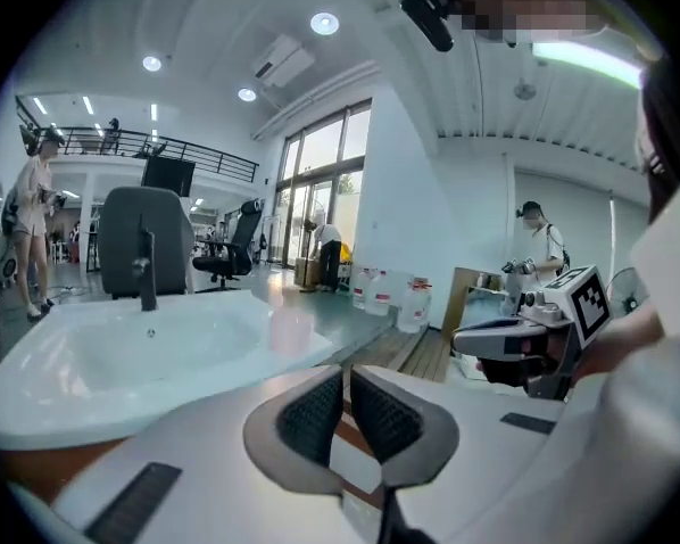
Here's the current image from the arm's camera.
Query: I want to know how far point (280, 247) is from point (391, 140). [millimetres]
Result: 3826 mm
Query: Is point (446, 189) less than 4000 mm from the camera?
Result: yep
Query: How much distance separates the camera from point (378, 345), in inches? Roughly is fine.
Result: 57 in
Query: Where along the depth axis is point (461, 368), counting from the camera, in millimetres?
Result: 1381 mm
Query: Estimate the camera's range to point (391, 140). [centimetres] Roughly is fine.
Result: 255 cm
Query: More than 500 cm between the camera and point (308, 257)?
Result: nope
